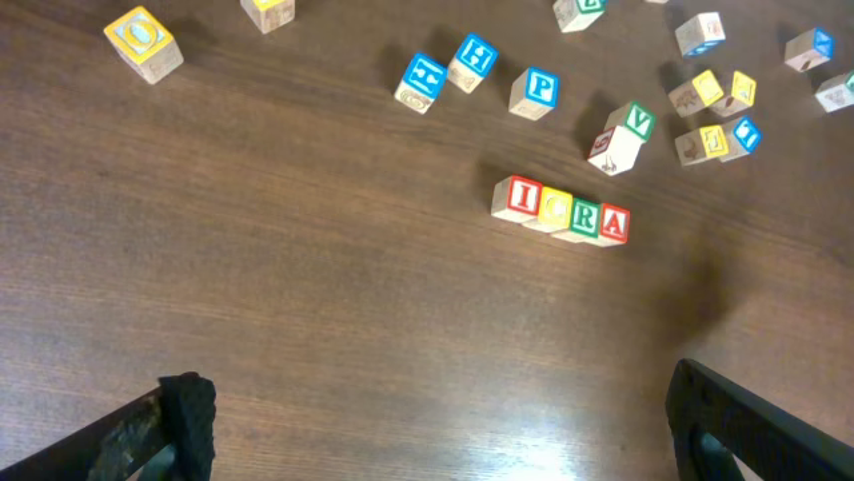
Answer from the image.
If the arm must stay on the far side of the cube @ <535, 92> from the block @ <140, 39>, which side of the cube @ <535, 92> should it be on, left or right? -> Right.
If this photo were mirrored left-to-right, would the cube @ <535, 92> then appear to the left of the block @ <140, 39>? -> Yes.
